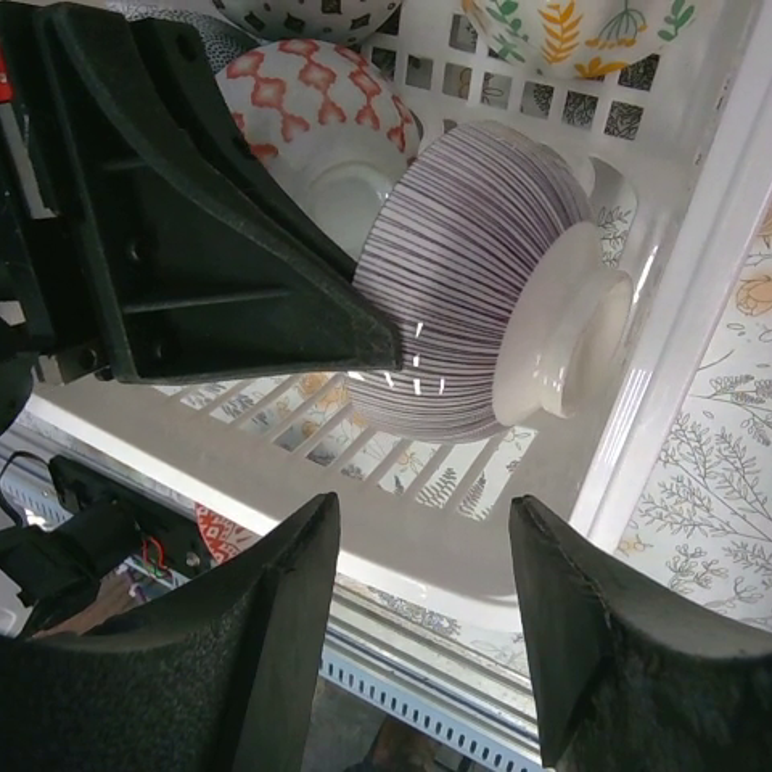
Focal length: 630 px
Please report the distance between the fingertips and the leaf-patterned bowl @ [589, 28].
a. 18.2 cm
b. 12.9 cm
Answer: a.
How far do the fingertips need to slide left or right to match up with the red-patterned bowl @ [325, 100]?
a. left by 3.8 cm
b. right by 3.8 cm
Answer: a.
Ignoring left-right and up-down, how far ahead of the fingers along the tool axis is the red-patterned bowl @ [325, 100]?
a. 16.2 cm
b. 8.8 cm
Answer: a.
